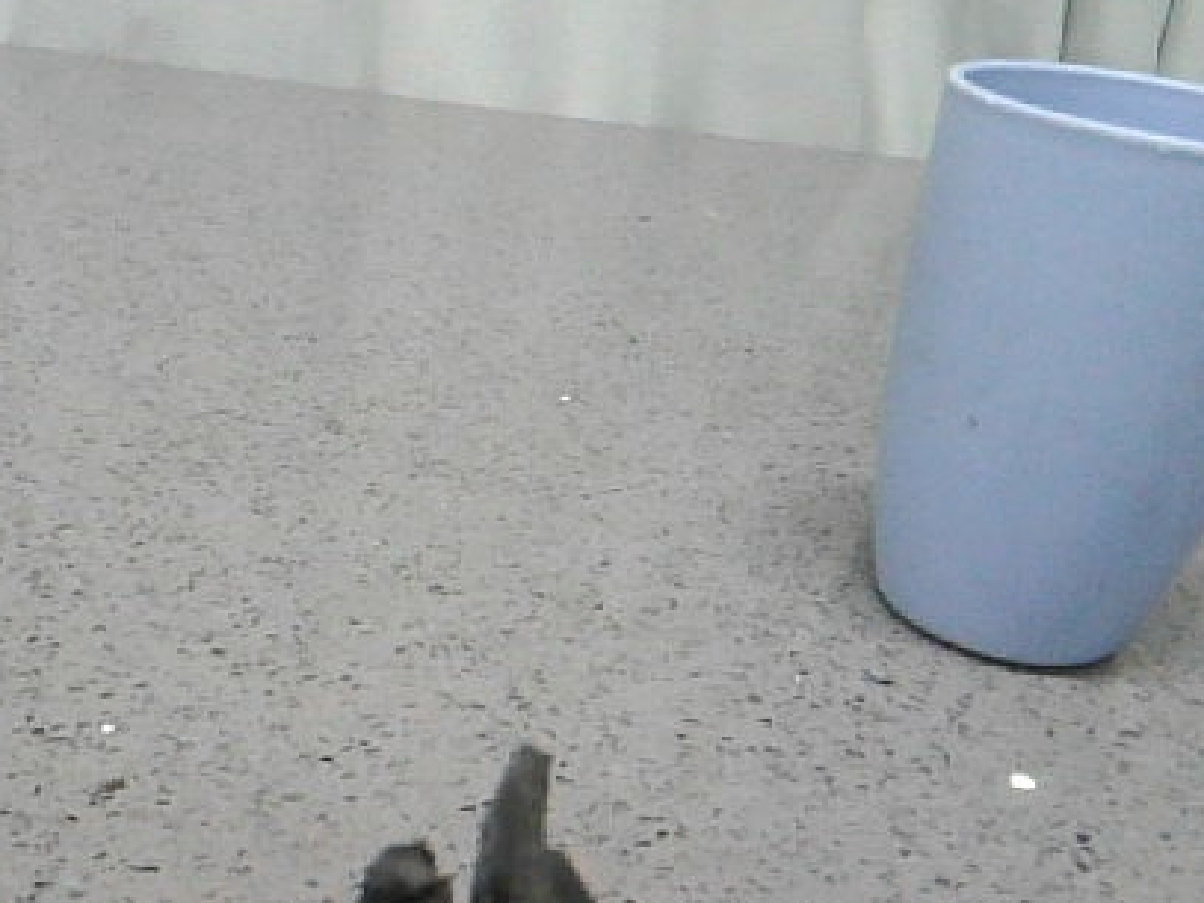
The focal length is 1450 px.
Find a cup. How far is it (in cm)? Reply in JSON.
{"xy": [1131, 250], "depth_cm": 24.2}
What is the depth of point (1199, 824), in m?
0.255
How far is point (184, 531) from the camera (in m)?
0.304
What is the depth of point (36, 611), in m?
0.270
